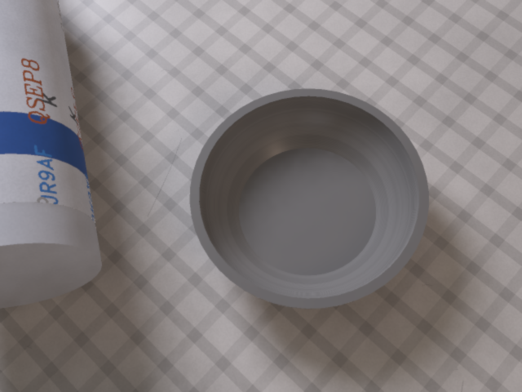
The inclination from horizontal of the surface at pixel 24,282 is 90°.
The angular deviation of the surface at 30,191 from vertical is 53°.
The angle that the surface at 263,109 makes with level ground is 75°.
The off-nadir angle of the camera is 23°.
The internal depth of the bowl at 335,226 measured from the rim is 0.8 inches.
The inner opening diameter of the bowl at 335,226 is 3.4 inches.
